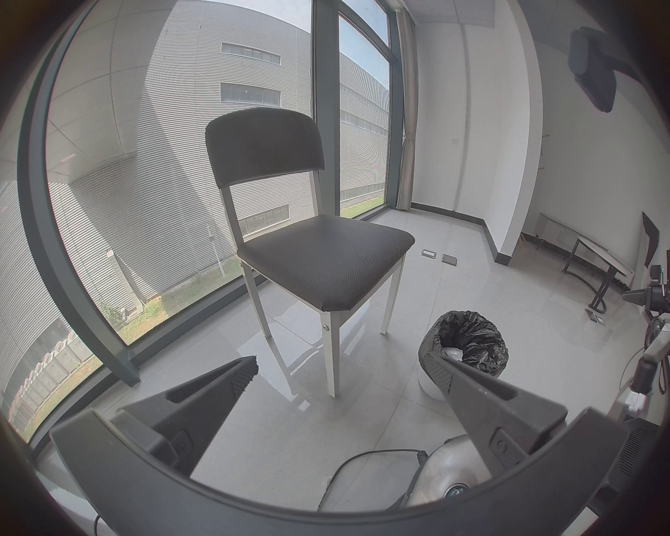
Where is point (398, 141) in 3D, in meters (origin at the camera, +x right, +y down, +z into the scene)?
(0.826, -1.664, 1.966)

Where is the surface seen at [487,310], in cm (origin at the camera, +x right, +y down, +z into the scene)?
(84.9, 22.7, 80.8)

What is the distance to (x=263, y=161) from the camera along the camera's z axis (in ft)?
1.44

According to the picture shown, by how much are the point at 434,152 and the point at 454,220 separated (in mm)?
982

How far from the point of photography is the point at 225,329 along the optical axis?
0.72 meters

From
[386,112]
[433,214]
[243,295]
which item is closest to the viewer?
[243,295]

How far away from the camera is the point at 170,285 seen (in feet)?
2.11

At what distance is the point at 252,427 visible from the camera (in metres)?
0.41

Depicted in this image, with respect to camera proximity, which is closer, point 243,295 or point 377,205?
point 243,295

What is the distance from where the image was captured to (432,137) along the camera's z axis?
75.85 inches

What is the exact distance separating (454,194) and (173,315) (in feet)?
10.32

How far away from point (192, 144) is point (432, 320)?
1.34 metres

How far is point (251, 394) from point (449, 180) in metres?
2.98

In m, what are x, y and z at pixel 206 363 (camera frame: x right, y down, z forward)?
(-0.510, 0.372, 0.574)

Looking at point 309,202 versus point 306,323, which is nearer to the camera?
point 306,323

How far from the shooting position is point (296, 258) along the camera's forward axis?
1.254 feet

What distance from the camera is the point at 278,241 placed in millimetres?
456

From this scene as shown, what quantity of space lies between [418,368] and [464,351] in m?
0.23

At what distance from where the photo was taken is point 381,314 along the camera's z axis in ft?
2.72

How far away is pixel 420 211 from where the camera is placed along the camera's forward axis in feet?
7.93

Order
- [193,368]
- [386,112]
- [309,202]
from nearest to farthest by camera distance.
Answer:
1. [193,368]
2. [309,202]
3. [386,112]

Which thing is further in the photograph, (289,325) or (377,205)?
(377,205)

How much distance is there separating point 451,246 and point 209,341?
6.156 ft
